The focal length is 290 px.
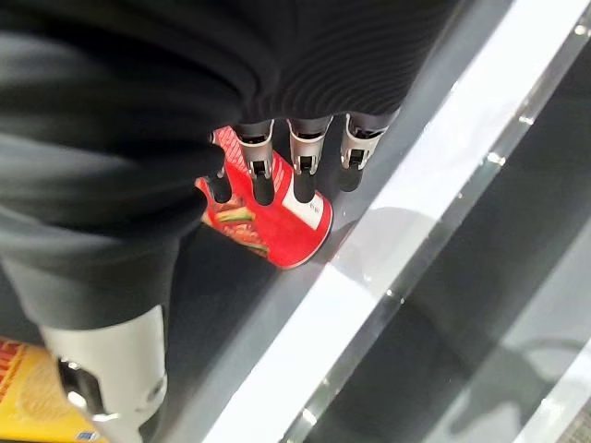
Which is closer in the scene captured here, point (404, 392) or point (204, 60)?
point (204, 60)

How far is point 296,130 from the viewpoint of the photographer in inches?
4.88

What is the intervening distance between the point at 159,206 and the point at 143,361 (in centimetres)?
3.9

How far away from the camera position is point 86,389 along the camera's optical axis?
2.53 inches

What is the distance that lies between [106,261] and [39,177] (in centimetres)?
1.6

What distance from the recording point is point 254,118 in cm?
7.7

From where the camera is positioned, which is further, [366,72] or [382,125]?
[382,125]

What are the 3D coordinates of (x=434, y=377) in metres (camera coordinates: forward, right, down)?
(0.188, 0.100, 0.093)

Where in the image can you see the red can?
(268, 216)

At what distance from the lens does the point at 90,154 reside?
0.040 m

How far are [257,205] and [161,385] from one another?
12.6 centimetres

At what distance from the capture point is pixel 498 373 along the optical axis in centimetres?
18.2

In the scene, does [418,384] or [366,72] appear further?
[418,384]

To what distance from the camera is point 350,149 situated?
131 mm

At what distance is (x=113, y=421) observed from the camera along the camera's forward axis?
7.2cm

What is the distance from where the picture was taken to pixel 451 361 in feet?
0.619

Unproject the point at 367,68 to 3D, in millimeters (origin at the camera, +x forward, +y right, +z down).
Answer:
(64, 19, -37)

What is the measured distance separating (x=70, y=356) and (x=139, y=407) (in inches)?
0.97
